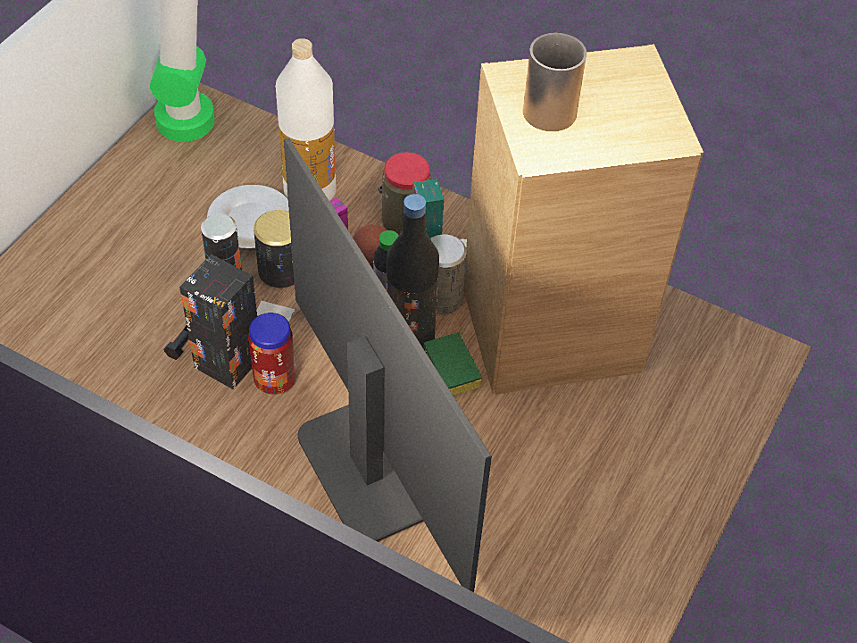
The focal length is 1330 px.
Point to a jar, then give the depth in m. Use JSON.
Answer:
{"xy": [271, 353], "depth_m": 1.889}

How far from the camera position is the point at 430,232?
2.03 metres

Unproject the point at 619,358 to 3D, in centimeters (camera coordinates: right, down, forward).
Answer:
(28.6, 5.5, 197.9)

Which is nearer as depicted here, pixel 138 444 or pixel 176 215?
pixel 138 444

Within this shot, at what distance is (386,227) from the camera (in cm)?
217.0

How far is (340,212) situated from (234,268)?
28.7 centimetres

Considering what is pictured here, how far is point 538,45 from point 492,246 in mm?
314

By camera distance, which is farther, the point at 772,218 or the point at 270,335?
the point at 772,218

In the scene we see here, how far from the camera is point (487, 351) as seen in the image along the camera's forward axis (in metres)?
1.98

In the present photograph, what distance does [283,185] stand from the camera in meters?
2.22

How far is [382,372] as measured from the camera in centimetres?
167.6

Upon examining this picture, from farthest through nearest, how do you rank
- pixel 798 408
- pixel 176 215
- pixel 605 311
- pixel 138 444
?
1. pixel 798 408
2. pixel 176 215
3. pixel 605 311
4. pixel 138 444

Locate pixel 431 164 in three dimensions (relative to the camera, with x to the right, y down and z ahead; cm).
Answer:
(0.8, -37.6, 318.6)

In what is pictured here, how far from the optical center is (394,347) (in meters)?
1.60

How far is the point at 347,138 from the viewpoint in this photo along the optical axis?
3231 mm

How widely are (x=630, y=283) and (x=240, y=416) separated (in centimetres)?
60.0

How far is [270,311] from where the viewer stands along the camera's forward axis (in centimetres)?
206.9

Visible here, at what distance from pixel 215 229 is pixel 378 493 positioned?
1.552ft

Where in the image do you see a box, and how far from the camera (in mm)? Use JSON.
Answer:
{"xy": [220, 319], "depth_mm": 1847}
